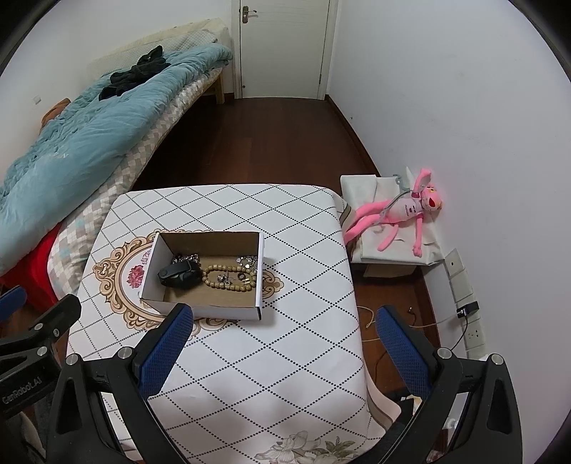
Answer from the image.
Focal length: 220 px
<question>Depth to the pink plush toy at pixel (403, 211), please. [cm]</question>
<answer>Roughly 72.5 centimeters.</answer>
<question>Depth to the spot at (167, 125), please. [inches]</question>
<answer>Maybe 29.9 inches.</answer>
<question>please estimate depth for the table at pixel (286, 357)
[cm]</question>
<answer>I'd estimate 29.7 centimeters.</answer>
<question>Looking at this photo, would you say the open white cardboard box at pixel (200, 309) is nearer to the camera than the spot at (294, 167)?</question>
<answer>yep</answer>
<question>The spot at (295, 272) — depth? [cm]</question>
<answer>Its depth is about 37.8 centimeters.</answer>
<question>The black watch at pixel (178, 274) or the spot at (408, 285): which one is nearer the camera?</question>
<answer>Going with the black watch at pixel (178, 274).</answer>
